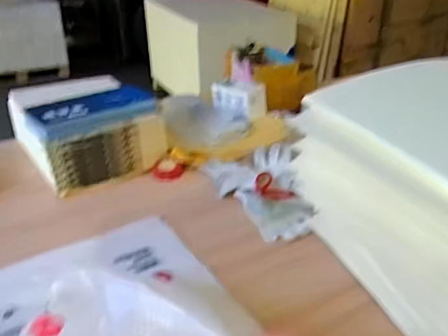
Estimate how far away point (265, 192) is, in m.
0.964
